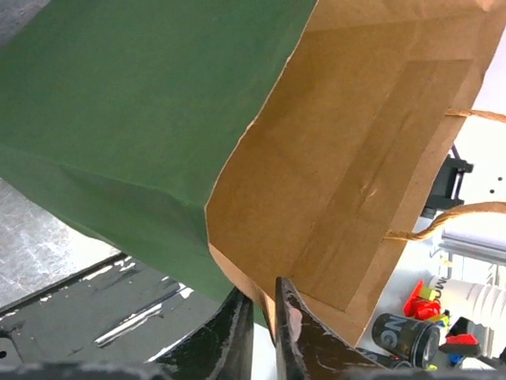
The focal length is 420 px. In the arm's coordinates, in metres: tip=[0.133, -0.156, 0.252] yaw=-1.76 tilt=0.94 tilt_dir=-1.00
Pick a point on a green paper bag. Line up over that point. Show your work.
Green paper bag: at (242, 193)
Where the gripper would land: (40, 191)
Offset right in the image ≈ 0.059 m
Offset up in the image ≈ 0.012 m
Image right, in the arm's axes = (cos(yaw), sin(yaw)) = (cos(-1.76), sin(-1.76)) = (-0.188, -0.982)
Image up, in the arm's axes = (-sin(yaw), cos(yaw)) = (0.982, -0.188)
Move = offset right × image right + offset up × image up = 0.059 × (-0.188, -0.982) + 0.012 × (0.982, -0.188) = (0.001, -0.060) m
Goal = tip + move = (0.133, -0.156) + (0.001, -0.060) = (0.134, -0.216) m
Length of the move = √(0.001² + (-0.060)²) = 0.060 m
Already lined up (within 0.02 m)? 0.060 ≥ 0.02, so no
